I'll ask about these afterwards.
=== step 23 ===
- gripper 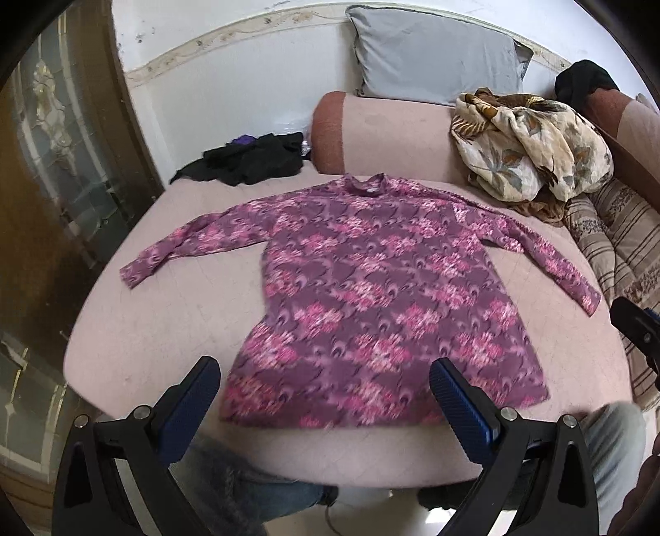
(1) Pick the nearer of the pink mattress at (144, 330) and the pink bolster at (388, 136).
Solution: the pink mattress
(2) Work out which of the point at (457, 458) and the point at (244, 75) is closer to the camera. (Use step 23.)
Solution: the point at (457, 458)
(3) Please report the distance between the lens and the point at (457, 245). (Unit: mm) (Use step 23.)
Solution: roughly 429 mm
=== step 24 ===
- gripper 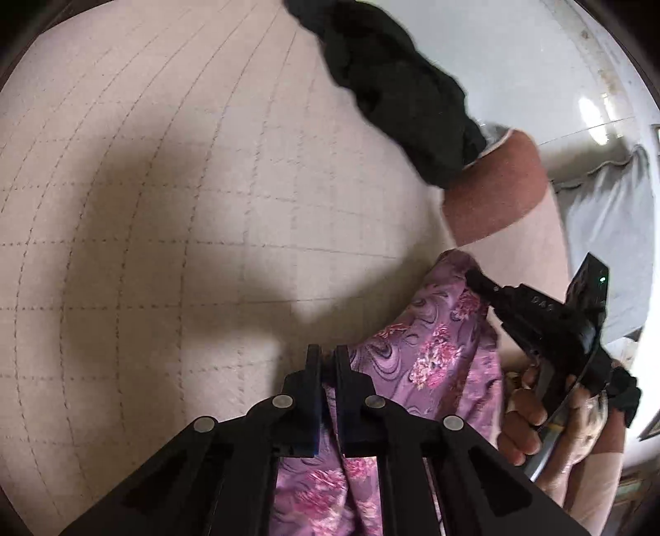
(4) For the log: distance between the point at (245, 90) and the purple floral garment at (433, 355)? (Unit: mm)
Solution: roughly 253 mm
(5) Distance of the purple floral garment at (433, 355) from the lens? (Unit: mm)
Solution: roughly 162 mm
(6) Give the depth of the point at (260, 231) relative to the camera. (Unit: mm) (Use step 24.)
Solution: roughly 148 mm
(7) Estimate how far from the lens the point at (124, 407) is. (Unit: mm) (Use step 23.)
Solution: roughly 269 mm
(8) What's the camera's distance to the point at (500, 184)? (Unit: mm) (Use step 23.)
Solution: roughly 479 mm
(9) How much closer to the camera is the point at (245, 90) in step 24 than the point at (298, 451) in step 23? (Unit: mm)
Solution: 90 mm
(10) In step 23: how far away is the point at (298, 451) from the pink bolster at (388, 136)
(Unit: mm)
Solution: roughly 716 mm
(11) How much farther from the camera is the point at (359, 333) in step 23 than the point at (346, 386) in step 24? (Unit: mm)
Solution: 244 mm
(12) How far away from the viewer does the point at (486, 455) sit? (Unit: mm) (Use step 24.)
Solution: roughly 46 mm
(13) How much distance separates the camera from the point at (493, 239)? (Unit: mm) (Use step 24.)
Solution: roughly 336 mm
